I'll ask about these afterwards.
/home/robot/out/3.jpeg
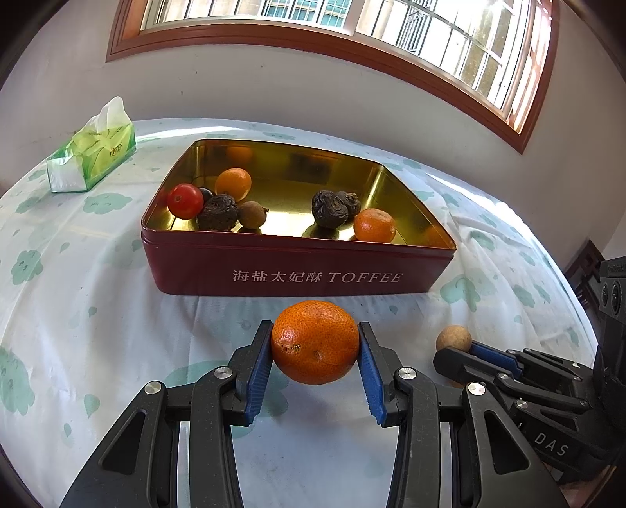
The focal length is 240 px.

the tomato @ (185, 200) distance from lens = 0.160 m
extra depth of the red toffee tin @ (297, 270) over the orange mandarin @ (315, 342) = 0.049 m
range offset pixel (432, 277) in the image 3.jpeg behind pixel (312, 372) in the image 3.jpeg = 0.091 m
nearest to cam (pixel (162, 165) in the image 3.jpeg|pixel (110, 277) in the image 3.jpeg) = pixel (110, 277) in the image 3.jpeg
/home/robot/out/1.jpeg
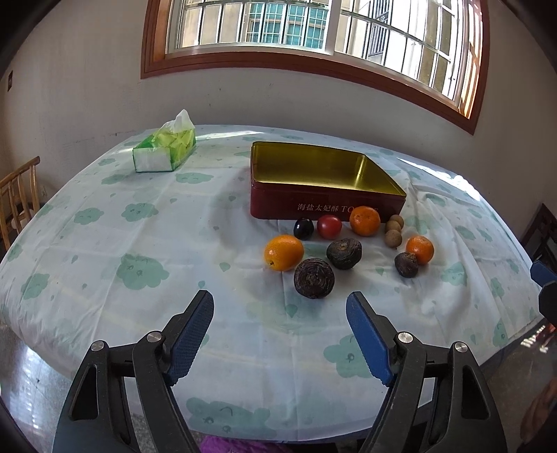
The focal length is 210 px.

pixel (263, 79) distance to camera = 0.625 m
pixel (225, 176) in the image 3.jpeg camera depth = 0.207 m
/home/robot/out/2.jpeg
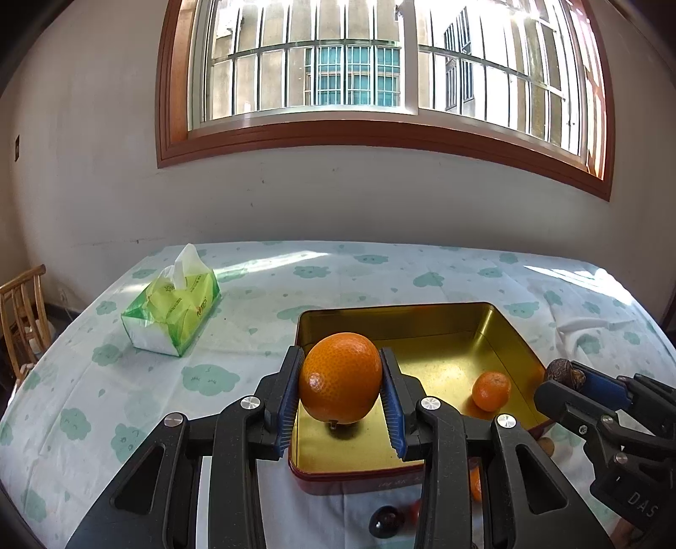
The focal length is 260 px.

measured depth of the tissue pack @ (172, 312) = 0.260 m
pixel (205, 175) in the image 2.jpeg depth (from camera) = 0.626 m
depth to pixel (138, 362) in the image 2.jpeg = 0.246 m
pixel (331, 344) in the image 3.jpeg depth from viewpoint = 0.098 m
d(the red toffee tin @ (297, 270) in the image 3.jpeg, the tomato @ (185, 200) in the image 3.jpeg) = 0.104 m
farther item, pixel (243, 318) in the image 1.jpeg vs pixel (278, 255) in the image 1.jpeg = pixel (278, 255) in the image 1.jpeg
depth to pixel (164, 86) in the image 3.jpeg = 0.450 m
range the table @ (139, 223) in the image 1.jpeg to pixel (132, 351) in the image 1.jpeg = 0.231 m
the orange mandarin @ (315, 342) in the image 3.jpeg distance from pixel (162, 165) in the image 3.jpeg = 0.314 m
